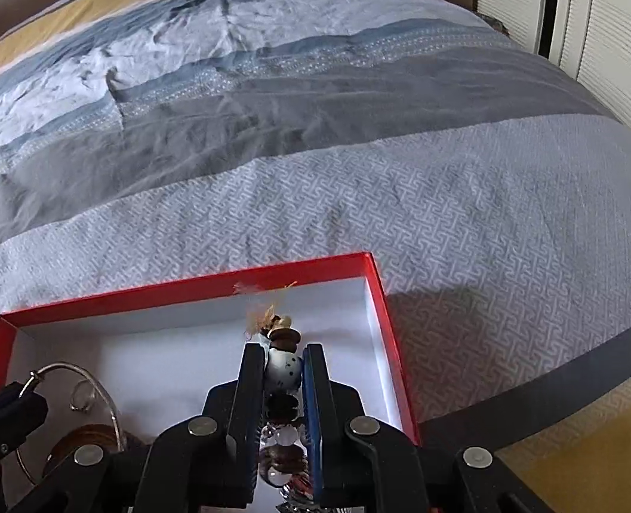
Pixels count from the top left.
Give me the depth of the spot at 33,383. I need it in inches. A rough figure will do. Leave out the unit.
5
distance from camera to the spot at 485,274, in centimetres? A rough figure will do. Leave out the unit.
18
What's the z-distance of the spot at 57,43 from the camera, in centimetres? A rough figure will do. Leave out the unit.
76
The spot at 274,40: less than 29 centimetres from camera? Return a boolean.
False
